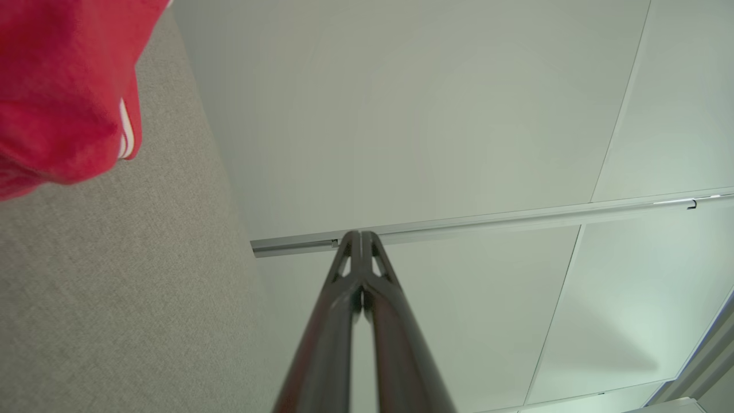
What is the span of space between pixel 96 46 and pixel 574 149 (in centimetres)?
95.1

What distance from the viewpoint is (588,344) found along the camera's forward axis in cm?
119.4

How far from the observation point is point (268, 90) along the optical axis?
61.1cm

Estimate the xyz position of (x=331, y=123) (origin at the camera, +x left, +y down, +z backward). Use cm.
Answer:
(8.4, -22.5, -66.1)

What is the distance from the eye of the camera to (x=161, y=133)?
9.95 inches

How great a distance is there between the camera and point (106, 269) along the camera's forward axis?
17.6cm

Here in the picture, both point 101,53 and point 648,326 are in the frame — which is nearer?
point 101,53

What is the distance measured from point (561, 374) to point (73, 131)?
173.8 cm

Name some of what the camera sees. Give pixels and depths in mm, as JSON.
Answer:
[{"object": "woven tabletop", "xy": [114, 287], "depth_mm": 180}, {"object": "garment", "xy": [57, 86], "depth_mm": 83}]

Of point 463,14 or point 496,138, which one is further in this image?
point 496,138

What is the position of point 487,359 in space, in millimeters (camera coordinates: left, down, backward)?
(-500, 584, -1156)

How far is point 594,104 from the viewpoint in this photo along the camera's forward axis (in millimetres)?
705

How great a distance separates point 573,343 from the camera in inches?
46.45

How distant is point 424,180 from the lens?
0.754m

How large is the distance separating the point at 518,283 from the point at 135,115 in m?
1.084

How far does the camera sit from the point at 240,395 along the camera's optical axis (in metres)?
0.333

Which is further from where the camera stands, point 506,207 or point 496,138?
point 506,207

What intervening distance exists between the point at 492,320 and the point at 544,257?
0.306 m
